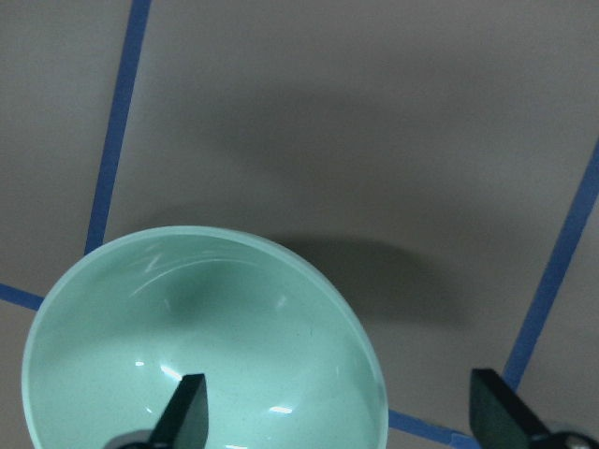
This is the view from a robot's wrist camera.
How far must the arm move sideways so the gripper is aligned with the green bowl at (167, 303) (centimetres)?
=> Left 8.2 centimetres
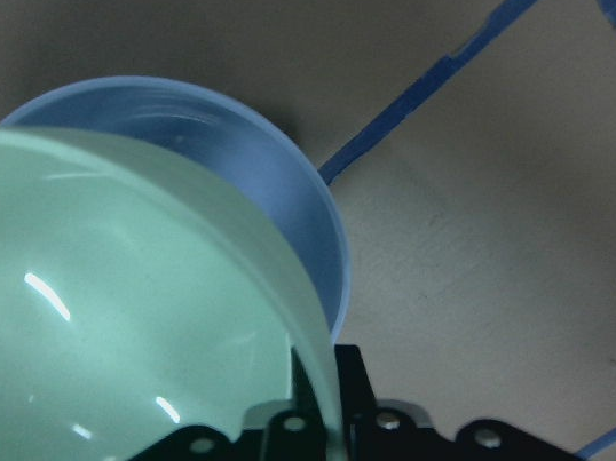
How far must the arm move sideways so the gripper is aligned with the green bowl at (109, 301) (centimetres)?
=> Left 7.6 centimetres
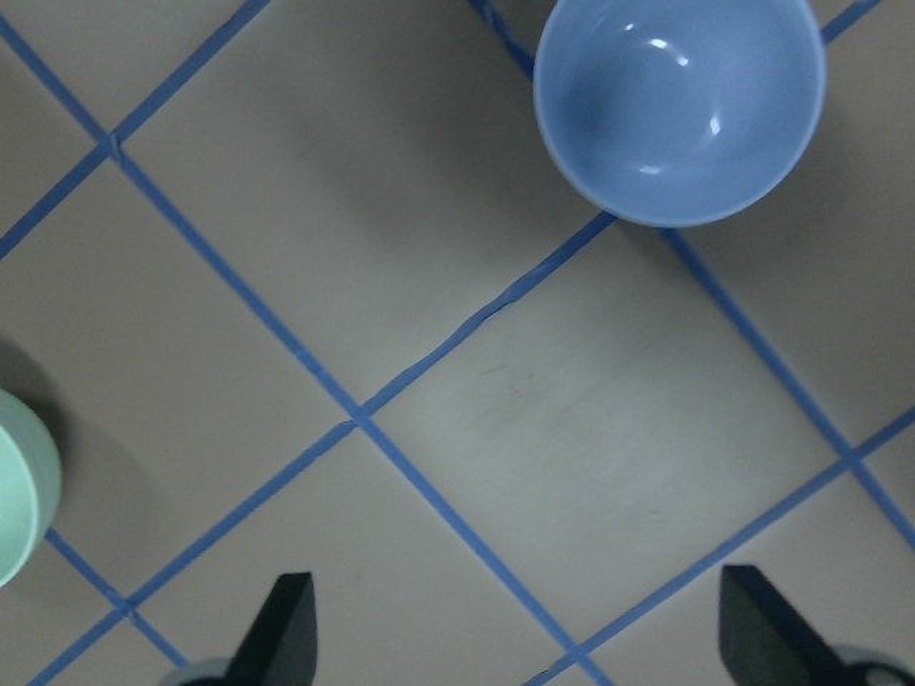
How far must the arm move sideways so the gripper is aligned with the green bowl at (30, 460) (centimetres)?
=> Left 27.3 centimetres
